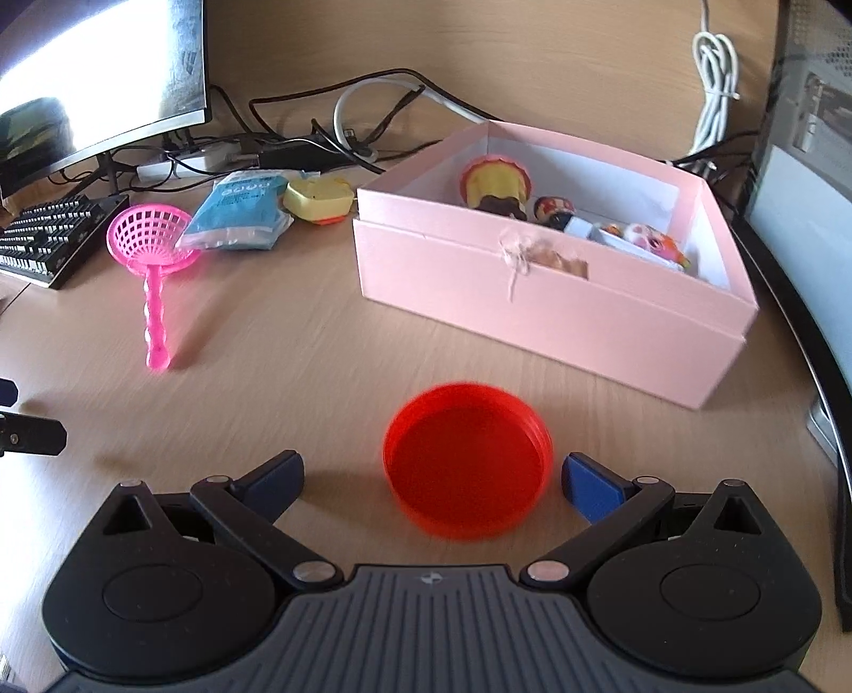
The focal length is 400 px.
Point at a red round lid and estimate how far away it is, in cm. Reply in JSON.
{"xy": [467, 461], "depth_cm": 14.9}
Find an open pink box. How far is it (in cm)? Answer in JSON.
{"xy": [554, 290], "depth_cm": 16.5}
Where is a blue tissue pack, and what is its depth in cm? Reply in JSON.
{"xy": [237, 215], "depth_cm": 23.8}
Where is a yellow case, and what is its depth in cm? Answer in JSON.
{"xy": [319, 200], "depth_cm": 26.1}
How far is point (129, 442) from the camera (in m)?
0.155
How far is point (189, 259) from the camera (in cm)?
24.7
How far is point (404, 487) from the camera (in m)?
0.141
